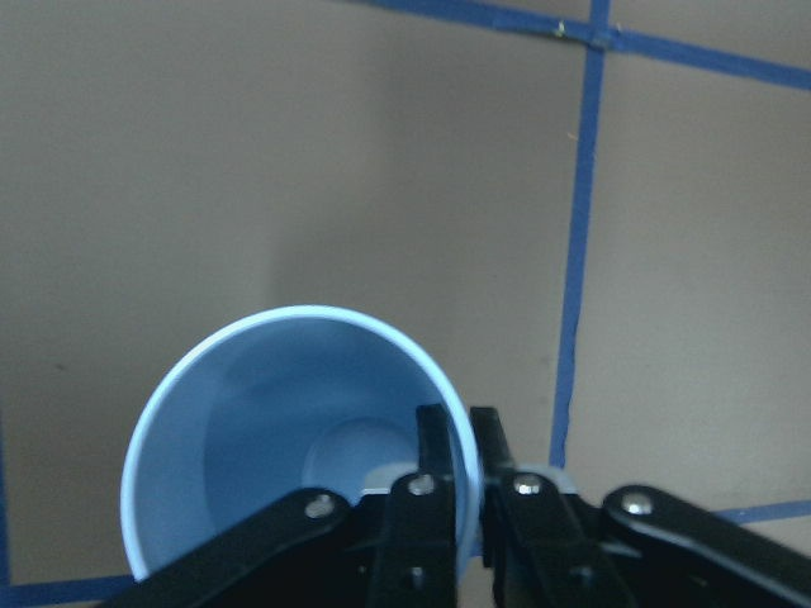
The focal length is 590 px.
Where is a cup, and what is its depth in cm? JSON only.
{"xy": [302, 395], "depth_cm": 19.2}
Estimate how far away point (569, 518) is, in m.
0.103
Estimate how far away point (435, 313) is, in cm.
25.3
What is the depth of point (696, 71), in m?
0.275
